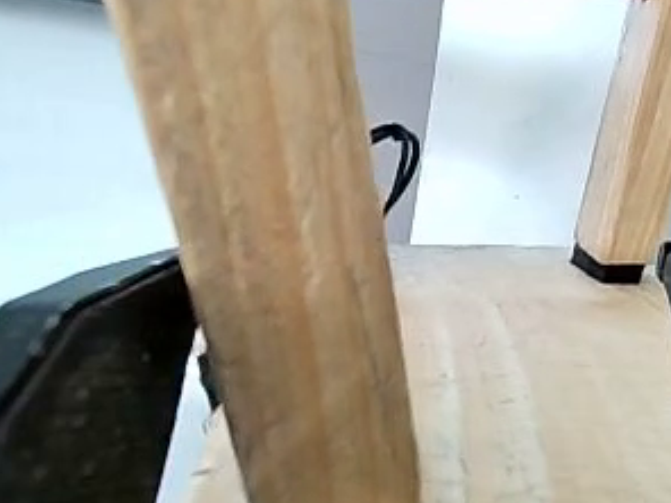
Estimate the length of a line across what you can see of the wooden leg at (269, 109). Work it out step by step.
Actual size ≈ 2.2 cm
Opposite edges: (153, 140), (357, 87)
Size in the image = √((357 − 153)² + (140 − 87)²) = 211 px
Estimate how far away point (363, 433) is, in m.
0.083
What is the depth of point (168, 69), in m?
0.071
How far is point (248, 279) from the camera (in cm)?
7.7
